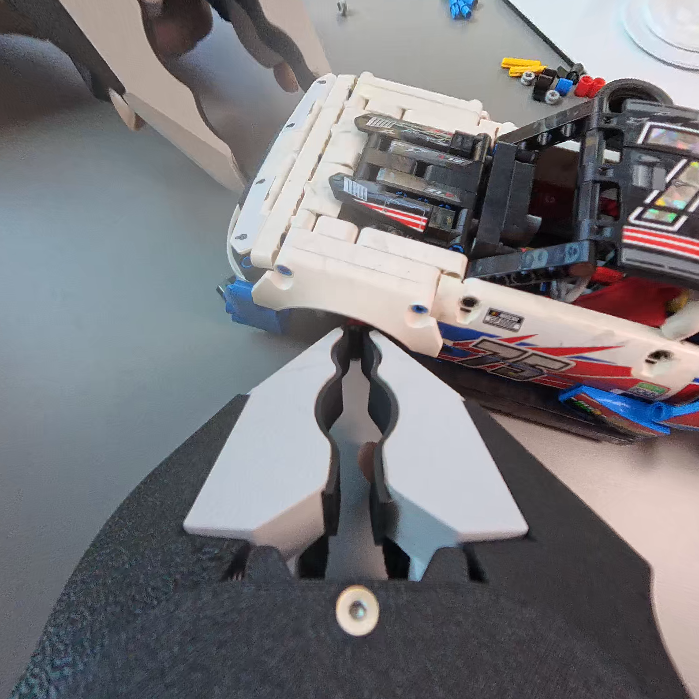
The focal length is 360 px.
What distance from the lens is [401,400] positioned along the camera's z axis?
9.4 cm

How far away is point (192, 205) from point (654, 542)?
0.876 ft

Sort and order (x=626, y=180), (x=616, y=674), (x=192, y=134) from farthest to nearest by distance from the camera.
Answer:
(x=192, y=134) > (x=626, y=180) > (x=616, y=674)

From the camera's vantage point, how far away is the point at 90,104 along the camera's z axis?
22.4 cm

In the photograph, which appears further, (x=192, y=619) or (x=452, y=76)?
(x=452, y=76)

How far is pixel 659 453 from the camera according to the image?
0.490ft

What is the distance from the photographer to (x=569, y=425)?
0.485ft

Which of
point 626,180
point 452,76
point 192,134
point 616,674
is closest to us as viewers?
point 616,674

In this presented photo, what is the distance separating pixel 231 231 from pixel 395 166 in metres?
0.076

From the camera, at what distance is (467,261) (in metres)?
0.125

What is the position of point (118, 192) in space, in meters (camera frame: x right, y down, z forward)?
(-0.125, -0.084, 0.201)

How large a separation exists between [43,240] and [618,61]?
1.166 feet

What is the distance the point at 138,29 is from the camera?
14.8cm

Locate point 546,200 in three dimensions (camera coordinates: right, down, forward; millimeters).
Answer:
(74, -55, 132)

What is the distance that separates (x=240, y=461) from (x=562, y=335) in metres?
0.106

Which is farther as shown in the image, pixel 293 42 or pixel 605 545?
pixel 293 42

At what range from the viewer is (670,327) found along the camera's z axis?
0.108 m

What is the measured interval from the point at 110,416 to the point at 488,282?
0.545ft

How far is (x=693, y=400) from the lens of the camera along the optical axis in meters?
0.118

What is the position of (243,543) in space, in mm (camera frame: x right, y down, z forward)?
(-18, 34, 61)

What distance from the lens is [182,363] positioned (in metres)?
0.168

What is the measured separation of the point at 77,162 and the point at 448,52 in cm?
23.6

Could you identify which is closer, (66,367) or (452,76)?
(66,367)
